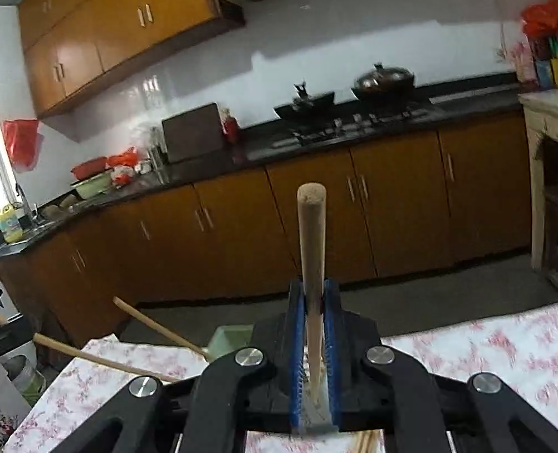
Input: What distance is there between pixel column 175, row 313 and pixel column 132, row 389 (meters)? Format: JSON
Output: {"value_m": 2.061}
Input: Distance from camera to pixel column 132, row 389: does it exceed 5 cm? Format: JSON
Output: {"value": true}
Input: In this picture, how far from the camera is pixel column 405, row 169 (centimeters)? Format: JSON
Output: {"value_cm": 135.5}
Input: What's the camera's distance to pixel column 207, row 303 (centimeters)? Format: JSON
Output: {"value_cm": 200.5}
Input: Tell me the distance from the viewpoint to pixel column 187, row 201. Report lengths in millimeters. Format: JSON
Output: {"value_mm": 1674}
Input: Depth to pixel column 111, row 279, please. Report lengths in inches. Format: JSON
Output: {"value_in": 75.7}
